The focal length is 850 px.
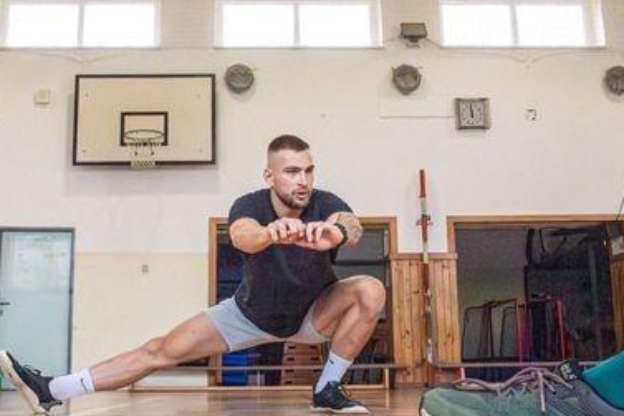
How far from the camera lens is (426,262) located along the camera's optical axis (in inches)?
372

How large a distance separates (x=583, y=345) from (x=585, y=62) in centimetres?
363

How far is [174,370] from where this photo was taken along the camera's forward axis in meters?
9.24

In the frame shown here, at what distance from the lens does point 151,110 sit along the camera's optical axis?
9.54 m

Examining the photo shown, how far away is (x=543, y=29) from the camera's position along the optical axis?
10.3 metres

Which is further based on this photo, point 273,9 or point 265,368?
point 273,9

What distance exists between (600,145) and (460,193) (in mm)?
1783

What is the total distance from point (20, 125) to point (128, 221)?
168 cm

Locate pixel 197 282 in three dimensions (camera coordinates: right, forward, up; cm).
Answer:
(-127, 952, -82)

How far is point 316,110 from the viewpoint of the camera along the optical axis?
9.83 m

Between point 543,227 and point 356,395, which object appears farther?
point 543,227

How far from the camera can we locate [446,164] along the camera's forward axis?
977cm

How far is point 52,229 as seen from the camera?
9558 mm

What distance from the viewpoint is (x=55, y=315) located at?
957 centimetres

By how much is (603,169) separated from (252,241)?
7401 millimetres

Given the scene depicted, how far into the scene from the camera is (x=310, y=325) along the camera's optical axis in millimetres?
4043

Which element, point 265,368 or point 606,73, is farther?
point 606,73

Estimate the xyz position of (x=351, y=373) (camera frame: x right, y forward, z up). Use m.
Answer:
(0.46, 9.83, -1.88)

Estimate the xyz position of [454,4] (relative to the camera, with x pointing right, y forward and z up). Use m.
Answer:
(1.75, 10.29, 2.50)

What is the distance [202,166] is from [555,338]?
5.15 metres

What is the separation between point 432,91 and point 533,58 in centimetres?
132
